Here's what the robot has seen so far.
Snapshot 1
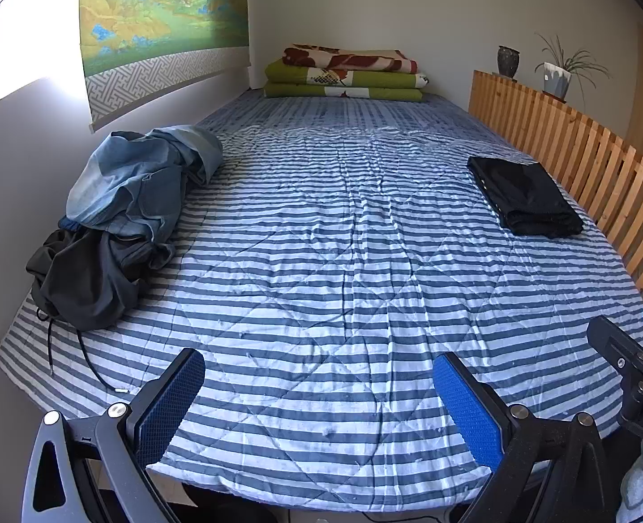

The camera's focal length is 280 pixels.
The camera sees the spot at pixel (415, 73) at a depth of 118.1 cm.
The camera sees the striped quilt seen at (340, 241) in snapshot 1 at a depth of 41.2 cm.
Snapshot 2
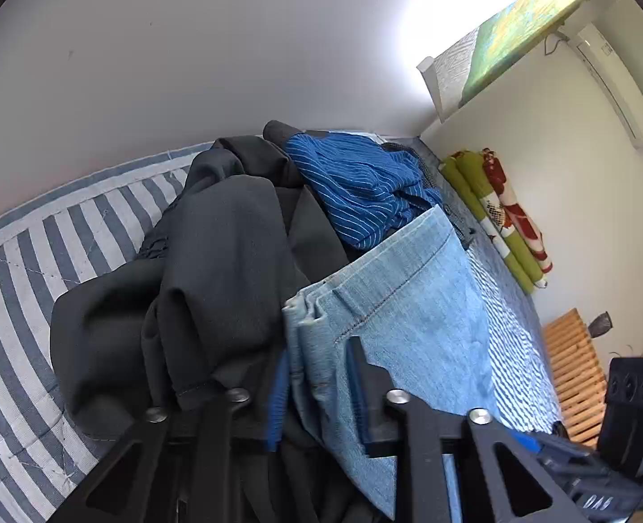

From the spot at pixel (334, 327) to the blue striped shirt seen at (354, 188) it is 11.4 cm.
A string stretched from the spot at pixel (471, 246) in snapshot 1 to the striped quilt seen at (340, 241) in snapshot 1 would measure 21.1 cm.
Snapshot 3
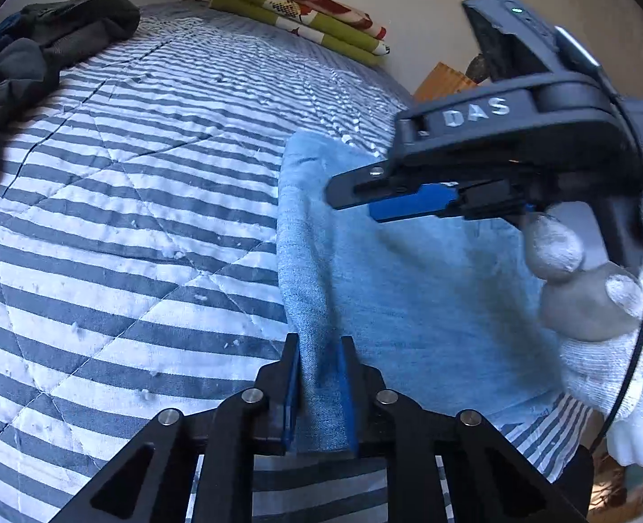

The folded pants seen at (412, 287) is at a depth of 18.0 cm.
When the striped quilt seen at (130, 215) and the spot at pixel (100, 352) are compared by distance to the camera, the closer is the spot at pixel (100, 352).
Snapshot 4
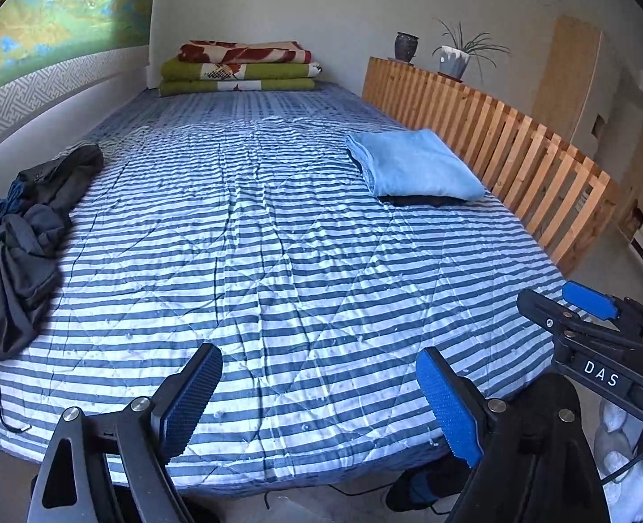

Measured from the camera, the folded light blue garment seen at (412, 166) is 52.4 cm away.
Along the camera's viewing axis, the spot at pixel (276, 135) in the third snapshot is 23.2 cm out.
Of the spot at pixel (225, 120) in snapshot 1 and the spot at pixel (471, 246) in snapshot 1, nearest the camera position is the spot at pixel (471, 246) in snapshot 1.
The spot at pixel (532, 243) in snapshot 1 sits 40.8 cm from the camera.
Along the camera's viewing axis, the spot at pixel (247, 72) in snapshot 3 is 30.8 cm out.
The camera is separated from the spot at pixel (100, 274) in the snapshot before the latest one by 9.3 cm.
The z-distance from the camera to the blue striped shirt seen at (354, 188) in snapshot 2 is 18.9 cm.
